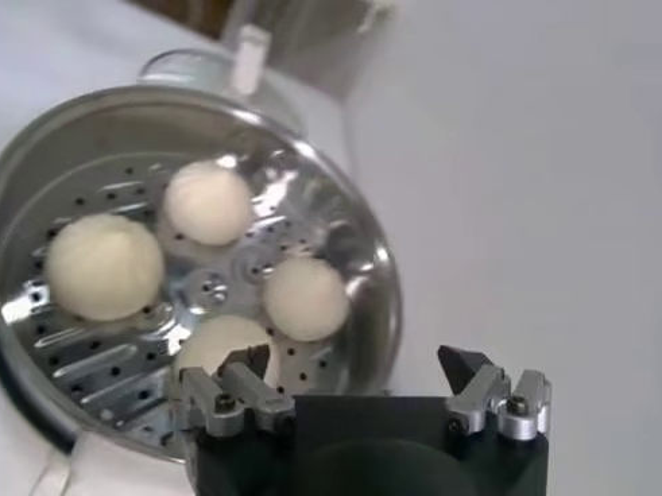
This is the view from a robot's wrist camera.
Ranking the spot at (73, 357) and the steamer at pixel (344, 214) by distance from the camera, which comes out farther?
=> the steamer at pixel (344, 214)
Ranking the spot at (282, 154) and the spot at (70, 325) by distance from the camera, which comes out farther?
=> the spot at (282, 154)
Ranking the spot at (651, 179) and the spot at (157, 356) by distance from the camera, which comes out farther?
=> the spot at (651, 179)
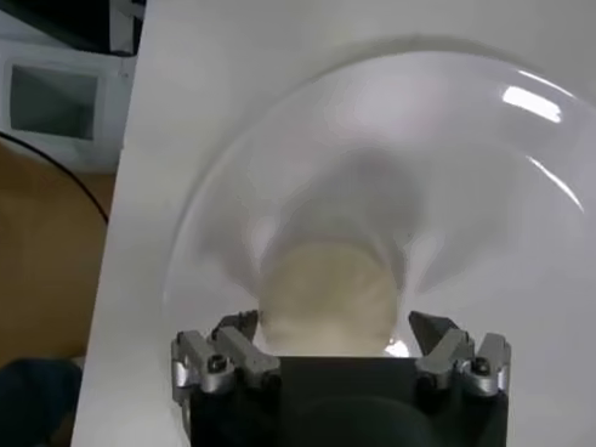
Ranking the plate at pixel (506, 182) and the spot at (84, 199) by distance from the camera, which comes out farther?
=> the spot at (84, 199)
Ranking the spot at (1, 218) and the spot at (452, 23) by distance from the camera, which comes out farther?
=> the spot at (1, 218)
Ranking the spot at (447, 368) and the spot at (313, 105) by distance from the camera, which comes out farther?
=> the spot at (313, 105)
